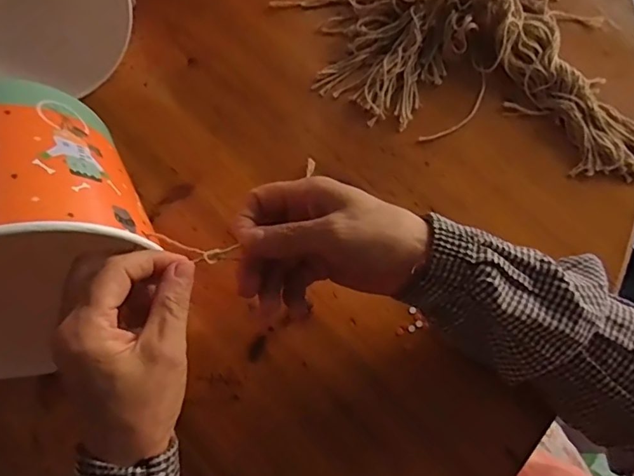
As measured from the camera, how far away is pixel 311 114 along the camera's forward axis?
46.2 centimetres

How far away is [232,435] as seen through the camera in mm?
343

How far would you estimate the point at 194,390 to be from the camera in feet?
1.168

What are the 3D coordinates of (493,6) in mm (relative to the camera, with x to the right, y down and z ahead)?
(160, -207, 470)

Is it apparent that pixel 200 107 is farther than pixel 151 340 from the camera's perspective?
Yes

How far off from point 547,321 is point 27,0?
0.568 m

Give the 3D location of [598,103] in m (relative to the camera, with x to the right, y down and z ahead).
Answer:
(0.249, -0.116, 0.449)

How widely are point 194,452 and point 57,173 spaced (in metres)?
0.203

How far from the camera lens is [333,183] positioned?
30.0 cm

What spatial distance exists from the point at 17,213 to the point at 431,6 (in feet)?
1.300

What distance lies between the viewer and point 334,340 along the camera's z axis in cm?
37.3

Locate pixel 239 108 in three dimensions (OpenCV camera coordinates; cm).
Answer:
(-7.0, -11.5, 46.5)

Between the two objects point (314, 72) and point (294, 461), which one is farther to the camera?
point (314, 72)

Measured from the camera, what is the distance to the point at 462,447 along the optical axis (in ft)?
1.126

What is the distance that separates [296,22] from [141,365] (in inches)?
15.02

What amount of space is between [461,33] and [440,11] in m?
0.029

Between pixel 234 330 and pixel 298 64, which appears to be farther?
pixel 298 64

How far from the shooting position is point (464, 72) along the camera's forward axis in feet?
1.560

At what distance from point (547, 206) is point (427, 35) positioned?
19.4 cm

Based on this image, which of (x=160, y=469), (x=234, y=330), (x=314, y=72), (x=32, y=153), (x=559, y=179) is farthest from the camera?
(x=314, y=72)

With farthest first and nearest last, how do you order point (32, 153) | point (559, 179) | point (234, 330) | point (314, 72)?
point (314, 72), point (559, 179), point (234, 330), point (32, 153)

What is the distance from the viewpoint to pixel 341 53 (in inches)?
19.11

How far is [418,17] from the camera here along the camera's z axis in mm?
479
